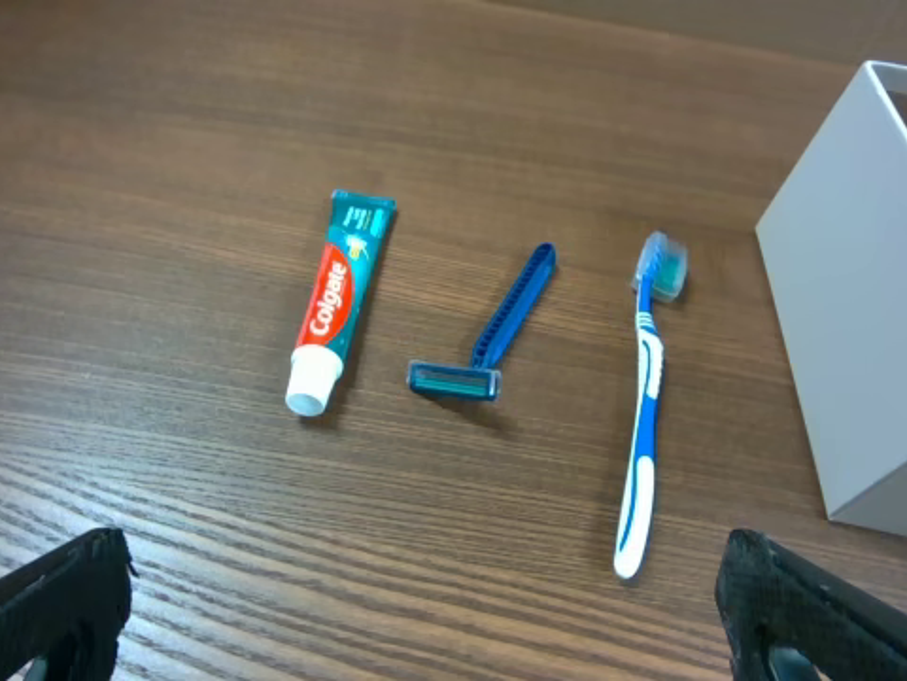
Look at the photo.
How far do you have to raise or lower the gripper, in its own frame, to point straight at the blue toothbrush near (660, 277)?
0.036 m down.
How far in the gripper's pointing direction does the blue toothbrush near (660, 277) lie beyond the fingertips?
0.225 m.
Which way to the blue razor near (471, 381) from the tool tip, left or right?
Right.
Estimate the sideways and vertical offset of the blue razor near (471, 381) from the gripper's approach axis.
0.018 m to the right; 0.056 m down.
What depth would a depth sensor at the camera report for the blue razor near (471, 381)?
0.257 m.
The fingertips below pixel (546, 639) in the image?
No.
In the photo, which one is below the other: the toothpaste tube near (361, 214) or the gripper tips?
The gripper tips.
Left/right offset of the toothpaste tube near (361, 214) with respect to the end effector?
0.035 m to the left.
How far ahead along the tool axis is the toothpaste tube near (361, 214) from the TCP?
0.247 m.
